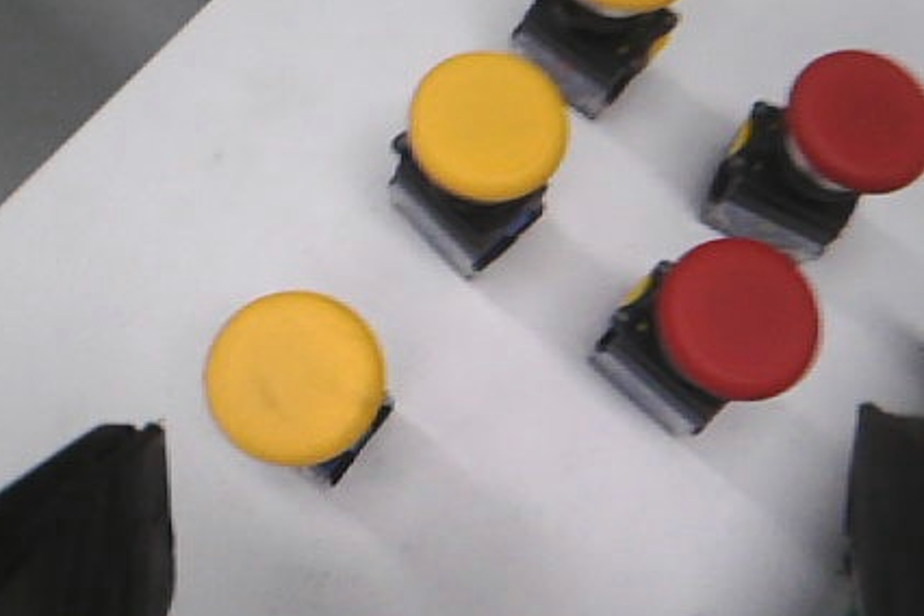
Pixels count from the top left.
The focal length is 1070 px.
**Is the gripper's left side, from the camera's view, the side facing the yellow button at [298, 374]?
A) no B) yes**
B) yes

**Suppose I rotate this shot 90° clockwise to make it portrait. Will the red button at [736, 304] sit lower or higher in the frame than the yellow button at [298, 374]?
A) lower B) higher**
A) lower

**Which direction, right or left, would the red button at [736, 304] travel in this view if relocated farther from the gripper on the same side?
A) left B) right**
B) right

